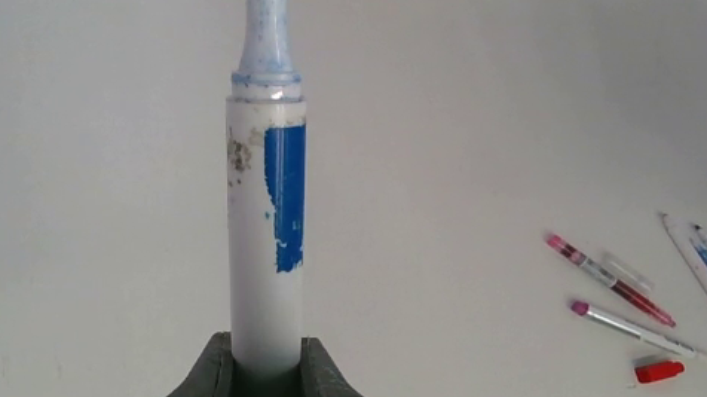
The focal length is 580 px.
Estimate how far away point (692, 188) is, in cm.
49.0
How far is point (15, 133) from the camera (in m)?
0.41
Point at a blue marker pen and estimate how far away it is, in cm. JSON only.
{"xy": [266, 104], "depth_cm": 10.2}
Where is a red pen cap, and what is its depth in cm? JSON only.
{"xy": [666, 369], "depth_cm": 43.1}
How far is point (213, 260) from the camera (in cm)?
40.9
